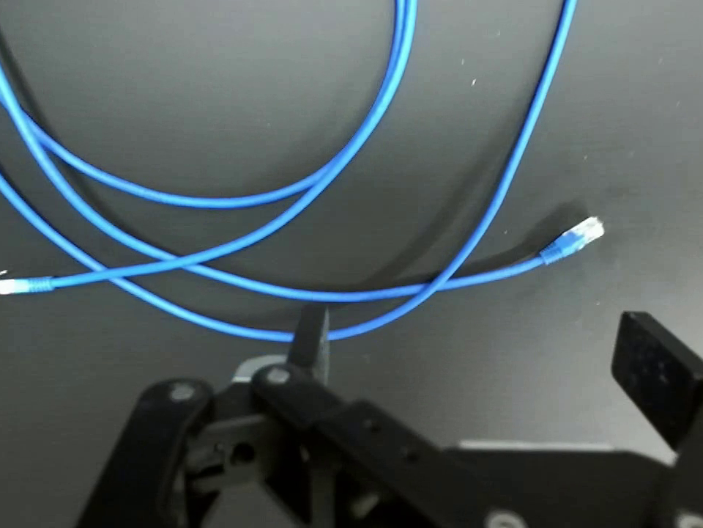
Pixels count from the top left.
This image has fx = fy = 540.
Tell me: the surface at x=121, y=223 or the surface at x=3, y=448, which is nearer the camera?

The surface at x=121, y=223.

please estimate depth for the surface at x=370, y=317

Approximately 35.9 cm.

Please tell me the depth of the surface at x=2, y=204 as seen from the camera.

Approximately 32.1 cm.

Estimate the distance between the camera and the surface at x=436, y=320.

Approximately 36.1 cm.

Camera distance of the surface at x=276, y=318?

Approximately 35.6 cm.

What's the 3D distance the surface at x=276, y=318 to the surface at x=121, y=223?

Approximately 11.0 cm.

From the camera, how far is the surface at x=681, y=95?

Approximately 31.3 cm.

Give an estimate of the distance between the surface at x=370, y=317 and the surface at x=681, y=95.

Approximately 23.3 cm.

